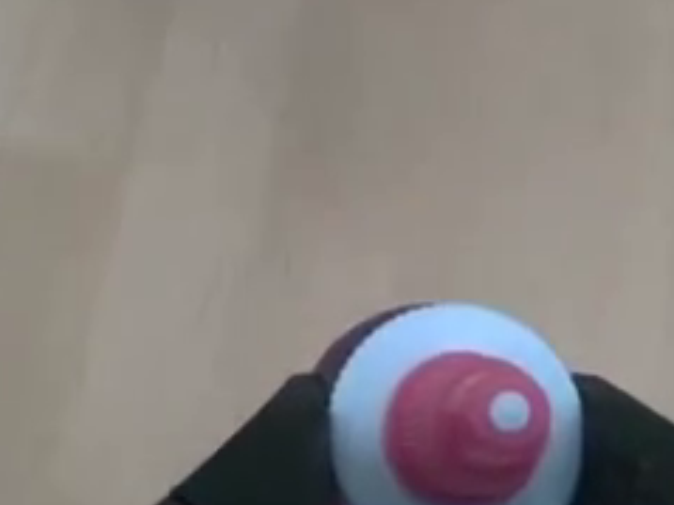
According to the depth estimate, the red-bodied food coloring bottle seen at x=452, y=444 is 83 mm from the camera.
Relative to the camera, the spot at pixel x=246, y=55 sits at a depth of 330 mm.
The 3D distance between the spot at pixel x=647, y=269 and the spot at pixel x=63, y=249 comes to 199 mm.
